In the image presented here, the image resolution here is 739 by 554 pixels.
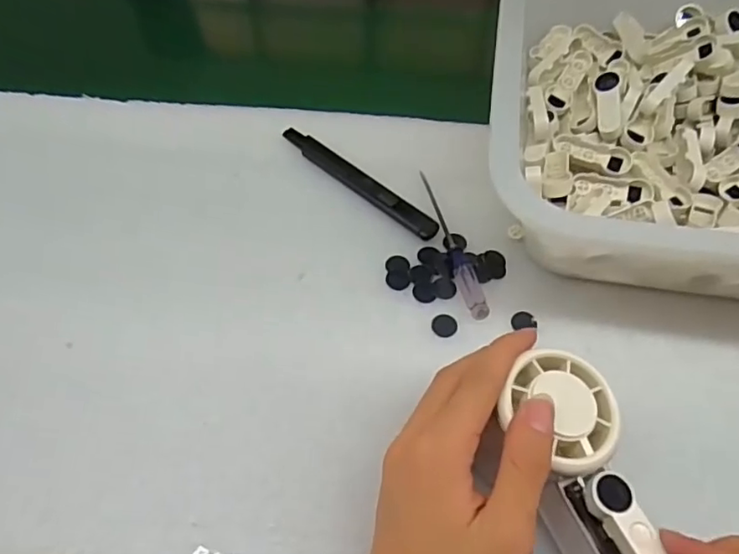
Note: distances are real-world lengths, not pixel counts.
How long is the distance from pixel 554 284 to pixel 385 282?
0.347 ft

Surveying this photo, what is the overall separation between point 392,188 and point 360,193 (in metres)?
0.022

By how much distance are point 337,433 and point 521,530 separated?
0.121 metres

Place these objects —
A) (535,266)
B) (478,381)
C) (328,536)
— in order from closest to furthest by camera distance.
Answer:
(478,381) < (328,536) < (535,266)

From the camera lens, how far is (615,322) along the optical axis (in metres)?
0.347

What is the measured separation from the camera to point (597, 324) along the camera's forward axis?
13.65 inches

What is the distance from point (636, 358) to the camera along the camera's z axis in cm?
33.4

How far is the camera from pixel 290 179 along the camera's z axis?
40.5cm

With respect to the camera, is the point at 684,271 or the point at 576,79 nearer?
the point at 684,271

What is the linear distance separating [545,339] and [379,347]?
0.322ft

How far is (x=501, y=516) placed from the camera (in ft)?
0.713

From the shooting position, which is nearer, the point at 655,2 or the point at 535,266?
the point at 535,266

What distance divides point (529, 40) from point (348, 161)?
159mm

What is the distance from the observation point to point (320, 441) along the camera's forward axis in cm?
30.8

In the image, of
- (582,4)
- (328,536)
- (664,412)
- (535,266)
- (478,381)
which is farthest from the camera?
(582,4)

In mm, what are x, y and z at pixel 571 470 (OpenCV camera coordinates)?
(86, 83, 246)

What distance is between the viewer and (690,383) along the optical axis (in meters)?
0.325

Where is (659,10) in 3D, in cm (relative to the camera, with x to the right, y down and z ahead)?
(23.1, -21.2, 46.4)

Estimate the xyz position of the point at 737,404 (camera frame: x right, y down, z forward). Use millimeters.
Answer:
(204, 71, 319)

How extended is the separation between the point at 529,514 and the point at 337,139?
287 mm

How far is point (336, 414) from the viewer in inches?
12.49

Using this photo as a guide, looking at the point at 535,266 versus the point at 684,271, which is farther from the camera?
the point at 535,266

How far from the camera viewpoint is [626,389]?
12.73 inches
